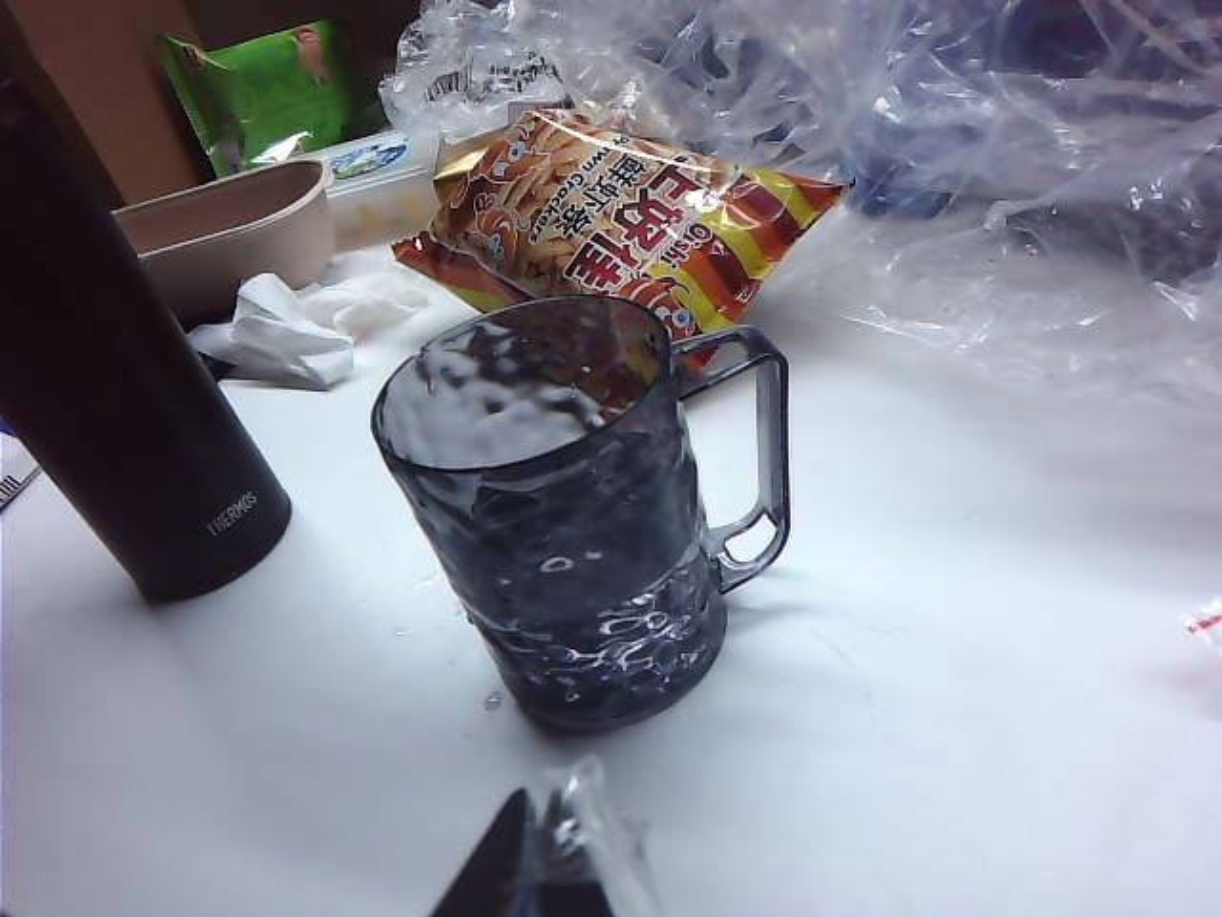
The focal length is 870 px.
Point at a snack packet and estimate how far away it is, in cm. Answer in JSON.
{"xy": [569, 205], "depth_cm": 36.8}
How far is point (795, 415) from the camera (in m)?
0.334
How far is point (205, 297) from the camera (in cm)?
51.1
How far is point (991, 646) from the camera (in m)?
0.235
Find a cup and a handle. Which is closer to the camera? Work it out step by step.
Cup: at (531, 430), depth: about 26.5 cm
Handle: at (760, 358), depth: about 22.1 cm
Depths: 22.1 < 26.5
Closer: handle
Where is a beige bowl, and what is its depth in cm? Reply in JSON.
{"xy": [218, 243], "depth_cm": 48.5}
